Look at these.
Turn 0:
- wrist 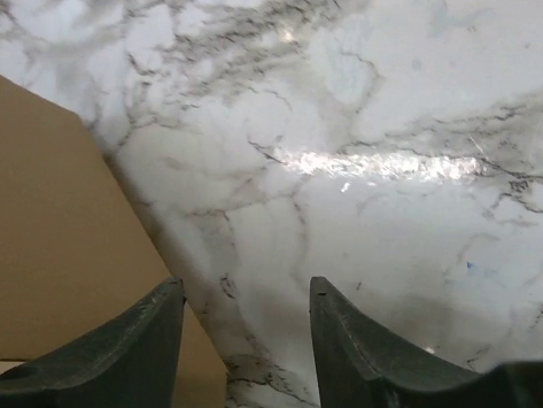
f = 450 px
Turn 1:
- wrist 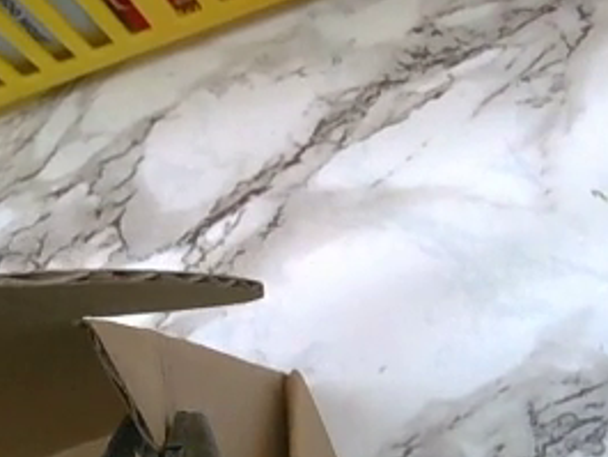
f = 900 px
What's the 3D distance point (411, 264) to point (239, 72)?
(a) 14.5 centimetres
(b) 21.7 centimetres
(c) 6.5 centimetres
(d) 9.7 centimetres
(d)
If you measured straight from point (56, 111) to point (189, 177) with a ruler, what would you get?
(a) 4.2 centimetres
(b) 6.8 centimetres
(b)
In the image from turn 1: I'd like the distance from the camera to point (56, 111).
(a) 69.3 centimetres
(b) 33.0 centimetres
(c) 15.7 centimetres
(b)
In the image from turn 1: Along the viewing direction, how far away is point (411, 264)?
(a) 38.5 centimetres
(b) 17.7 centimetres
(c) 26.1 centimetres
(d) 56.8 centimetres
(c)
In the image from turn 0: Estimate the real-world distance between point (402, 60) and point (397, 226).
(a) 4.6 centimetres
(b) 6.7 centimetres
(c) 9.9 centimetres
(b)
